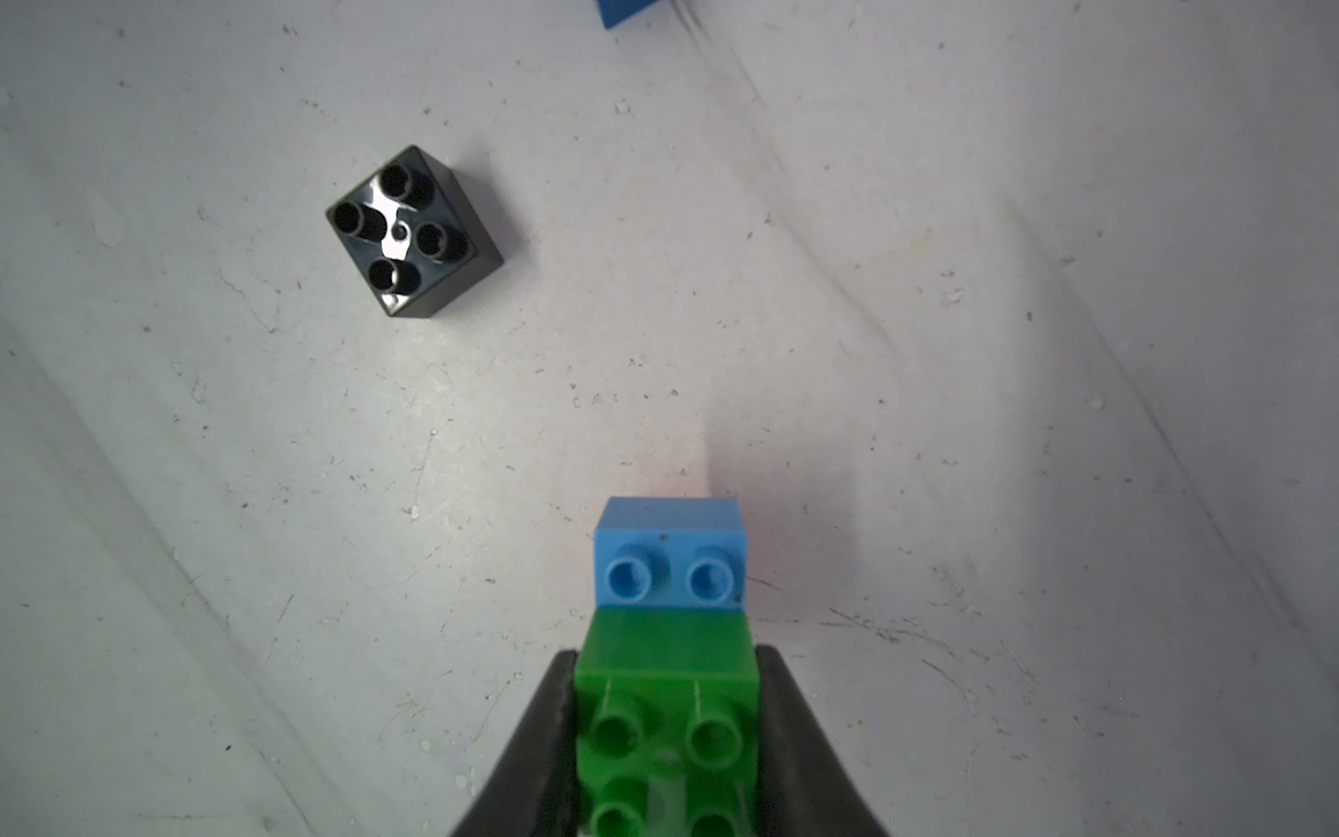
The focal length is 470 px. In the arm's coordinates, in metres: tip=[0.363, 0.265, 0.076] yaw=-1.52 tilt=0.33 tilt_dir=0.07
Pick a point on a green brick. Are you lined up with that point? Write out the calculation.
Green brick: at (667, 667)
Spot straight below the gripper: (664, 677)
Gap right in the image ≈ 0.001 m
Gap up in the image ≈ 0.015 m
Image right, in the arm's axes = (cos(yaw), sin(yaw)) = (cos(-1.52), sin(-1.52)) = (0.051, -0.999)
Image up, in the arm's axes = (-sin(yaw), cos(yaw)) = (0.999, 0.051)
Move = gap right * image right + gap up * image up = 0.001 * (0.051, -0.999) + 0.015 * (0.999, 0.051) = (0.015, 0.000) m
New position = tip + move = (0.363, 0.265) + (0.015, 0.000) = (0.378, 0.265) m
Length of the move = sqrt(0.015^2 + 0.000^2) = 0.015 m
Lined up (within 0.02 m)? 0.015 < 0.02, so yes
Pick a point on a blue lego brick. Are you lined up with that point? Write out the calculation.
Blue lego brick: at (671, 547)
Spot straight below the gripper: (664, 677)
Gap right in the image ≈ 0.001 m
Gap up in the image ≈ 0.026 m
Image right, in the arm's axes = (cos(yaw), sin(yaw)) = (cos(-1.52), sin(-1.52)) = (0.051, -0.999)
Image up, in the arm's axes = (-sin(yaw), cos(yaw)) = (0.999, 0.051)
Move = gap right * image right + gap up * image up = 0.001 * (0.051, -0.999) + 0.026 * (0.999, 0.051) = (0.026, 0.000) m
New position = tip + move = (0.363, 0.265) + (0.026, 0.000) = (0.389, 0.265) m
Length of the move = sqrt(0.026^2 + 0.000^2) = 0.026 m
Lined up (within 0.02 m)? 0.026 >= 0.02, so no
